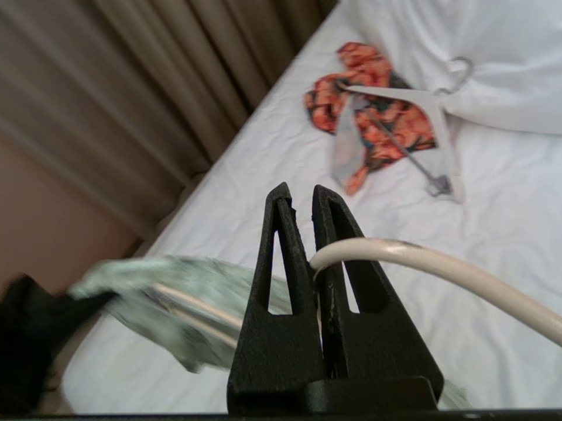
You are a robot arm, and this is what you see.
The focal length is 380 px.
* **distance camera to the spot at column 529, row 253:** 68.4 cm
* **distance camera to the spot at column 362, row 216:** 85.0 cm
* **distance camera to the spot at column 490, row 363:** 61.9 cm
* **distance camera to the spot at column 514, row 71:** 72.4 cm
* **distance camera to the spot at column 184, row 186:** 197.9 cm
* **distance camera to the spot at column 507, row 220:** 72.8 cm
